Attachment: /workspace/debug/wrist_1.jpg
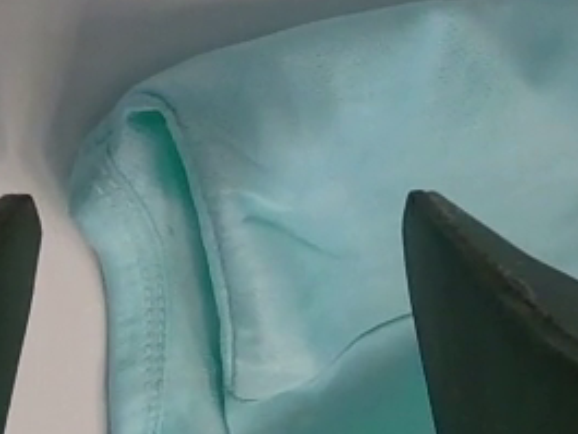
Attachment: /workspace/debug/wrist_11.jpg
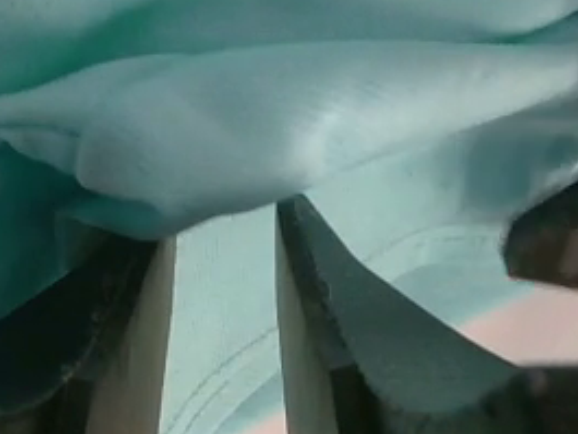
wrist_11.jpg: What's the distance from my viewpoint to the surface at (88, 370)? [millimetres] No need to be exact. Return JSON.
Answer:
{"estimate_mm": 76}
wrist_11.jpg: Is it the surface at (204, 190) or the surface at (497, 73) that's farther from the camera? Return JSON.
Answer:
{"estimate": "surface at (497, 73)"}
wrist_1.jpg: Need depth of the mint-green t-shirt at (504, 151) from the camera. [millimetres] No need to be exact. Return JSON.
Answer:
{"estimate_mm": 223}
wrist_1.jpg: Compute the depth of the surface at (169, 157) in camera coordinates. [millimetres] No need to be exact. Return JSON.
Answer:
{"estimate_mm": 172}
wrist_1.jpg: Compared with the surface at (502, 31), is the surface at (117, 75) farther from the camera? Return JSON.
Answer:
{"estimate": false}
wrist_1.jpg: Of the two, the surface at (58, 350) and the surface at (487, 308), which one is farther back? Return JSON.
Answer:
{"estimate": "surface at (58, 350)"}
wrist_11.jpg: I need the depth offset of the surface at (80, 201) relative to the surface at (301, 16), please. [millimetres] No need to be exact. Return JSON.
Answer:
{"estimate_mm": -21}
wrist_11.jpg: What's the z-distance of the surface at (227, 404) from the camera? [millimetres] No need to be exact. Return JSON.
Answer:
{"estimate_mm": 202}
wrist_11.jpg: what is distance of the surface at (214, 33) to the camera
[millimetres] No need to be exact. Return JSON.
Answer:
{"estimate_mm": 125}
